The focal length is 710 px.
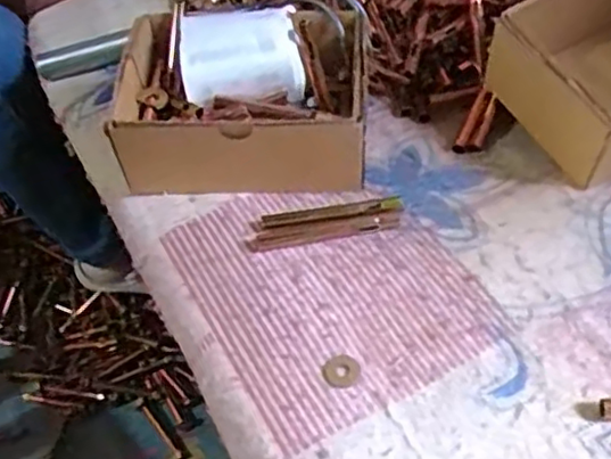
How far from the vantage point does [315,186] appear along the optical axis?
543mm

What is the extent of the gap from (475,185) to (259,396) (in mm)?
236

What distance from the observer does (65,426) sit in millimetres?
973

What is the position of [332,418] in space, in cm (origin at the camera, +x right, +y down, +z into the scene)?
(1.6, 11.1, 41.7)

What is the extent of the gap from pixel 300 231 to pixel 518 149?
196mm

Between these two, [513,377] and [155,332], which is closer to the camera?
[513,377]

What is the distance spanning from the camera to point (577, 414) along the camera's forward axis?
41.6cm

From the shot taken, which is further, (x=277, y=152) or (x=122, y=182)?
(x=122, y=182)

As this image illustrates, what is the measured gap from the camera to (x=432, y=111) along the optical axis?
60.4 centimetres

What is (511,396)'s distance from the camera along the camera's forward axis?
0.425 m

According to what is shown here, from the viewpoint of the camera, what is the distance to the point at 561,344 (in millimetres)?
447

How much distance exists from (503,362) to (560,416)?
0.045 metres

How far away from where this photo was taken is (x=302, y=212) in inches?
20.18

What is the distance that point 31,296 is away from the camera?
1.086 m

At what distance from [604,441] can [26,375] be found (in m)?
0.851

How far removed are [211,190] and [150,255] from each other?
0.225 ft

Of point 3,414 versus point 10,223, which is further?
point 10,223

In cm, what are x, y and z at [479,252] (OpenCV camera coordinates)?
(12.1, 1.6, 49.6)

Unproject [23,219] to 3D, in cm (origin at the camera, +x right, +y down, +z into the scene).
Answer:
(-43.5, -1.6, 109.1)

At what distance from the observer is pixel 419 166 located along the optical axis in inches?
22.25

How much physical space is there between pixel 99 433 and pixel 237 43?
64.4 cm

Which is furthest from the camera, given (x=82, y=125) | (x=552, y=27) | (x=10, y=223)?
(x=10, y=223)

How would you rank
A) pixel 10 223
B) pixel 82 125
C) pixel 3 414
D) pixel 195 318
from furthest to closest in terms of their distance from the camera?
pixel 10 223, pixel 3 414, pixel 82 125, pixel 195 318
